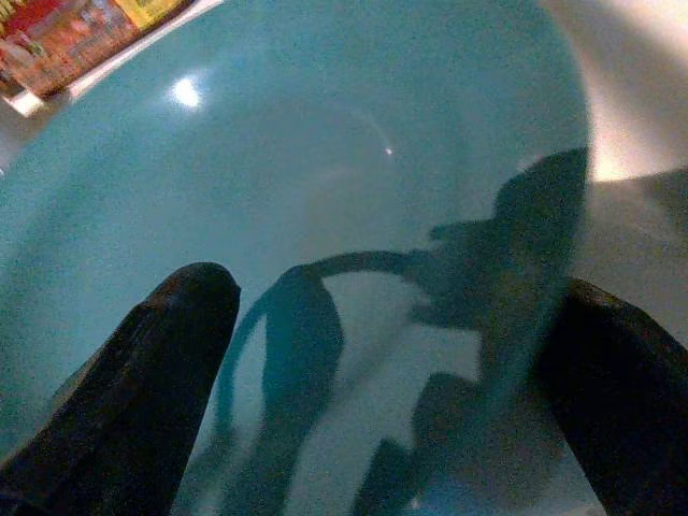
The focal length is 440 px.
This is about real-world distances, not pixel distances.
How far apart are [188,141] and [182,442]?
0.478ft

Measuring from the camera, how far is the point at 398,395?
0.076 m

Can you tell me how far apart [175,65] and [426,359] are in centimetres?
18.2

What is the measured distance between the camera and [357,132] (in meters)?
0.140

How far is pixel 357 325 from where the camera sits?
100mm

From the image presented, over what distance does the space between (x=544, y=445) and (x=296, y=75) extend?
0.147 metres

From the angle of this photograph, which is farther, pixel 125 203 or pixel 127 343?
pixel 125 203

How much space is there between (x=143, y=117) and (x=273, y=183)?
0.092 metres

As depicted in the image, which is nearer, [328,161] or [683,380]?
[683,380]

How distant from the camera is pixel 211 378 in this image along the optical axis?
0.088 meters

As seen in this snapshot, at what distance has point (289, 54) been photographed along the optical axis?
0.170 metres

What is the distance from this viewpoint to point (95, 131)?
0.198 meters

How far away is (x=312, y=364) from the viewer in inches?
4.02

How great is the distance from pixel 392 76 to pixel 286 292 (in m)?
0.072

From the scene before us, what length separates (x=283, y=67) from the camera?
17.2 centimetres

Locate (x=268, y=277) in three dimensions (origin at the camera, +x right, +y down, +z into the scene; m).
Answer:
(-0.023, 0.007, 0.129)

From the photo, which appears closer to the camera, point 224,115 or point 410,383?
point 410,383

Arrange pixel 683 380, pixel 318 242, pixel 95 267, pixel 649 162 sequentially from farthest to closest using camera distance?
pixel 95 267
pixel 318 242
pixel 649 162
pixel 683 380

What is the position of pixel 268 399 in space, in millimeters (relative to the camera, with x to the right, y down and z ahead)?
(-18, 34, 103)

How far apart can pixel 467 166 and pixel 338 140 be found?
0.055 meters

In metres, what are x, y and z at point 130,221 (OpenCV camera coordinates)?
(-0.087, -0.013, 0.177)

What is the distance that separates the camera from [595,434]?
7.3cm

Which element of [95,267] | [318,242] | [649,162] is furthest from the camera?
[95,267]
